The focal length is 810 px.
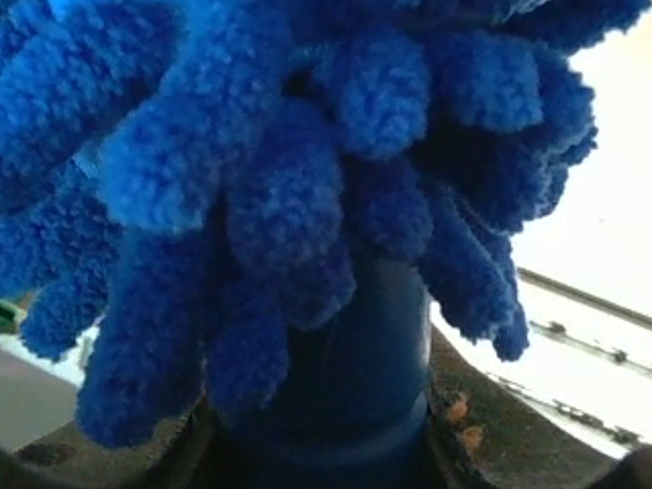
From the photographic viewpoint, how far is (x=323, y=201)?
0.215ft

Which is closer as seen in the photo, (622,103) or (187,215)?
(187,215)

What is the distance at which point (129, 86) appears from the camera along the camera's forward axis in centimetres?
6.7

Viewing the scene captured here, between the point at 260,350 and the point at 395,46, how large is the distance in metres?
0.030

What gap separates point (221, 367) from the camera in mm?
74

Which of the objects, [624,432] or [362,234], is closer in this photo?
[362,234]

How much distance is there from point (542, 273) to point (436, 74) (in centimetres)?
25.2

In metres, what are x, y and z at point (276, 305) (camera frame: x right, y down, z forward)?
(-0.004, 0.006, 0.074)

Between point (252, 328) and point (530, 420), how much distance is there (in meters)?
0.035

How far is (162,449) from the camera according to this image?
0.078m

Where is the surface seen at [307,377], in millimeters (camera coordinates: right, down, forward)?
(-2, 14, 87)

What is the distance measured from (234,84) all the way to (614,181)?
0.262 m

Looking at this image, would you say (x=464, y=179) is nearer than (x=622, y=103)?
Yes

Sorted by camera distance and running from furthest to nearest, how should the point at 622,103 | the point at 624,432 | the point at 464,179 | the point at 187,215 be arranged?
the point at 624,432, the point at 622,103, the point at 464,179, the point at 187,215

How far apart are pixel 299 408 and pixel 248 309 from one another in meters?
0.018

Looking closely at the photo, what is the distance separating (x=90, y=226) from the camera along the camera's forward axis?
0.078 m

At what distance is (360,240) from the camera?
7.5 cm

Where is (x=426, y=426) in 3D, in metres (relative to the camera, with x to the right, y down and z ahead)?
(0.011, 0.020, 0.091)

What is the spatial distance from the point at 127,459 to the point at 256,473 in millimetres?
22

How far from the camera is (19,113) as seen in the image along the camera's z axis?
6.5cm

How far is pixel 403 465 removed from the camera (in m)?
0.095

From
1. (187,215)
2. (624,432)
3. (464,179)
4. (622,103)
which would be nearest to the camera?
(187,215)

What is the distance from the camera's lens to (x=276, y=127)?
0.067 metres
